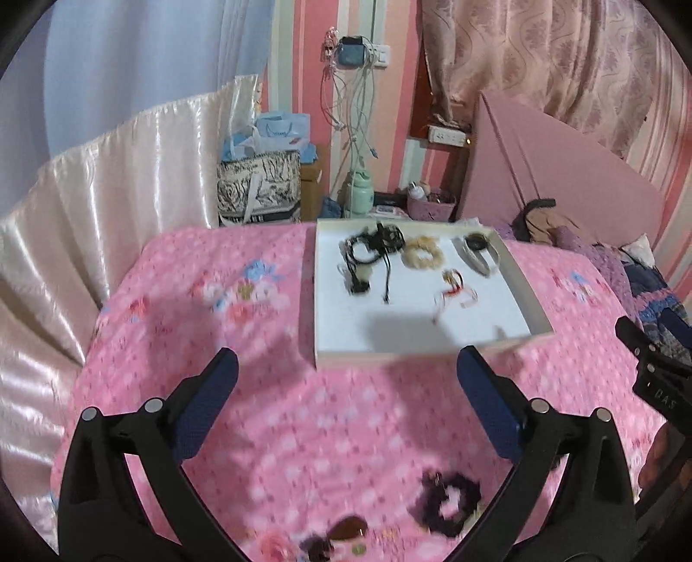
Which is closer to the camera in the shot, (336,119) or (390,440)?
(390,440)

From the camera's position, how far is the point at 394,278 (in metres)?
0.38

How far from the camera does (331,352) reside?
0.885 ft

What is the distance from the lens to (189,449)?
6.1 centimetres

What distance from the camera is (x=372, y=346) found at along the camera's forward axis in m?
0.30

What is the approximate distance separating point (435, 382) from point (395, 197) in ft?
2.98

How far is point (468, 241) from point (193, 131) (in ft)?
1.73

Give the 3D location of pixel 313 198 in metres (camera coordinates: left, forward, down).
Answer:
(0.101, 0.833, -0.249)

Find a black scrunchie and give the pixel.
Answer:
(450, 497)

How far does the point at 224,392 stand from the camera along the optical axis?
0.298 feet

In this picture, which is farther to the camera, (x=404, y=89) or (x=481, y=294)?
(x=404, y=89)

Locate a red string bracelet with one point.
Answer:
[452,289]

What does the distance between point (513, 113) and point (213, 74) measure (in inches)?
38.65

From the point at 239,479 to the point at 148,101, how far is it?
0.54m

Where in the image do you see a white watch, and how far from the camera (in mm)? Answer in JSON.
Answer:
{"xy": [475, 253], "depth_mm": 432}

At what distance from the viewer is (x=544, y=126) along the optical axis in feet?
2.39

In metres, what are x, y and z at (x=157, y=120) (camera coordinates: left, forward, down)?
(0.327, 0.320, -0.271)

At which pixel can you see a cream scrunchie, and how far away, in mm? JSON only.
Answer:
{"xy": [421, 254], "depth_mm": 404}

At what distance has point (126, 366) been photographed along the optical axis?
0.23 metres

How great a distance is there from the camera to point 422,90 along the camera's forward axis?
30.01 inches

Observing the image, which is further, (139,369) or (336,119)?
(336,119)

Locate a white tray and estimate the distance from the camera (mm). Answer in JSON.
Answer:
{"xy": [424, 345], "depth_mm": 305}
